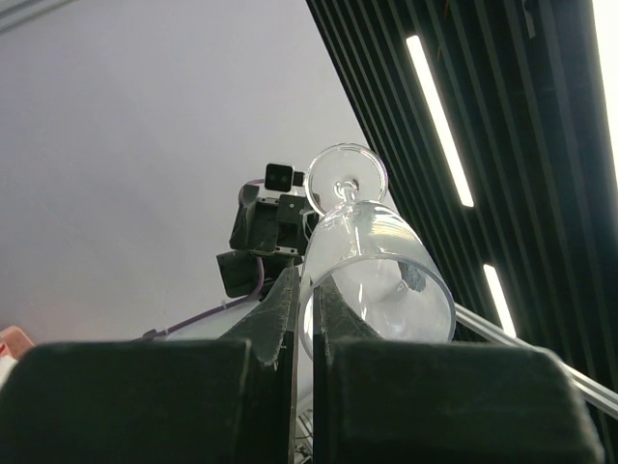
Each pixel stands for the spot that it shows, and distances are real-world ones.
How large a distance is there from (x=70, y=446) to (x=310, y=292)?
0.320 ft

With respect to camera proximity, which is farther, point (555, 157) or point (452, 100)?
point (452, 100)

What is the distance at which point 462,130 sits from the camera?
2.383m

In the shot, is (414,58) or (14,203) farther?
(414,58)

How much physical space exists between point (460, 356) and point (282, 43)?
2.884 feet

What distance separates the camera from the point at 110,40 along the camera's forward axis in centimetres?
68.9

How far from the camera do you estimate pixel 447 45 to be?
2.098m

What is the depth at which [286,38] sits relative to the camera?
31.71 inches

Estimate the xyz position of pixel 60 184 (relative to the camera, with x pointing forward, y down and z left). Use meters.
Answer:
(0.710, -0.094, 0.473)

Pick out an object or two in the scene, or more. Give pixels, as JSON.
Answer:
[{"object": "wine glass", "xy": [381, 261]}]

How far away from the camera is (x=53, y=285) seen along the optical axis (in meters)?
0.744

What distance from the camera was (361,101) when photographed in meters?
3.197

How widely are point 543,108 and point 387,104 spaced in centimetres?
123.7

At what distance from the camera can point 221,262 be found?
582mm

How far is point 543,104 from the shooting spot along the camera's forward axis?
1.794 m

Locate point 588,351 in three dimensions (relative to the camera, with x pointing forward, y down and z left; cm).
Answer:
(236.9, 74.8, -177.2)

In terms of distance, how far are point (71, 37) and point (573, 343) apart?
301.2cm
